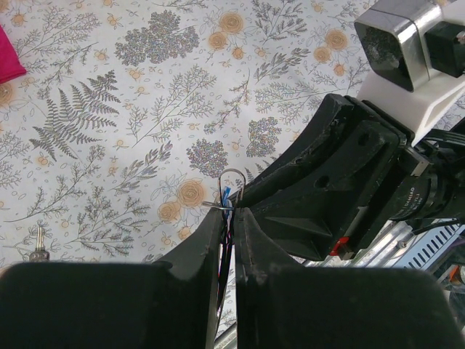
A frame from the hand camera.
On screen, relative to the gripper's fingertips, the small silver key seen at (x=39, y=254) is lower.
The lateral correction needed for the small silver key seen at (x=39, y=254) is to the left.
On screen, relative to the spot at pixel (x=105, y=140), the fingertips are lower.
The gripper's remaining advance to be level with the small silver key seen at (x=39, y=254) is 8.0 centimetres.
